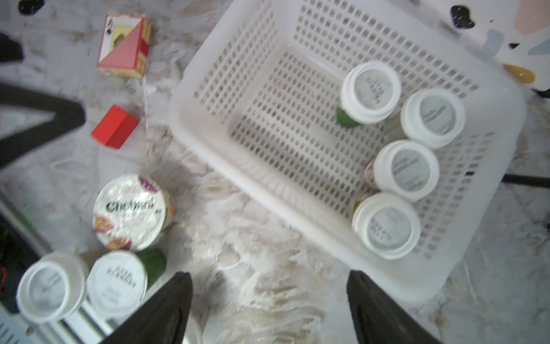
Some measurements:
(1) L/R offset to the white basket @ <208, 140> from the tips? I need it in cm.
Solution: Approximately 7.5 cm to the left.
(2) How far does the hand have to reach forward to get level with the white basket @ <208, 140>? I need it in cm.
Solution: 15.4 cm or so.
